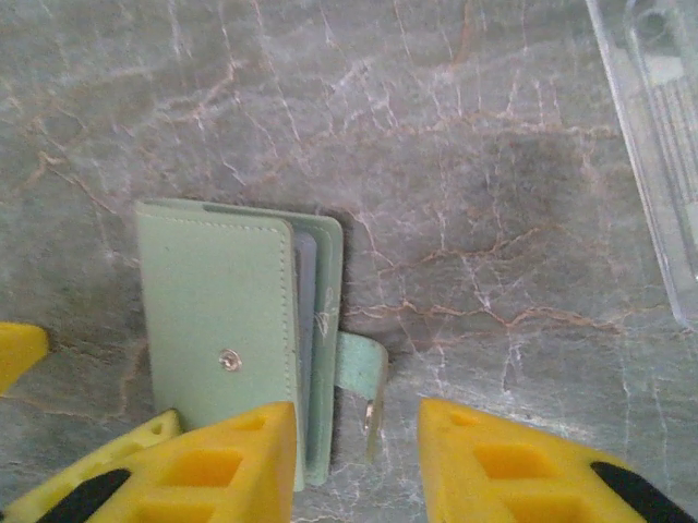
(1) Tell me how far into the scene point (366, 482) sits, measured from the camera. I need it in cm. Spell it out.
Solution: sixteen centimetres
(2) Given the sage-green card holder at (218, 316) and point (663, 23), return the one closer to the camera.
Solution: point (663, 23)
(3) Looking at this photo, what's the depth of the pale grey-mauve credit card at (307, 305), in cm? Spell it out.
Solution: fifteen centimetres
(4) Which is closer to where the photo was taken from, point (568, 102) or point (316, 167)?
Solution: point (568, 102)
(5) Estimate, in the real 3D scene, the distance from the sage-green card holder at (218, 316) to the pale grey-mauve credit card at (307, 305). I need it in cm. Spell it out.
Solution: three centimetres
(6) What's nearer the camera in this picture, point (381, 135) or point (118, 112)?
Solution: point (381, 135)
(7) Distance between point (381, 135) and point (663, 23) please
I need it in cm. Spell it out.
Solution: eight centimetres
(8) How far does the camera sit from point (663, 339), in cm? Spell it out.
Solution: twelve centimetres
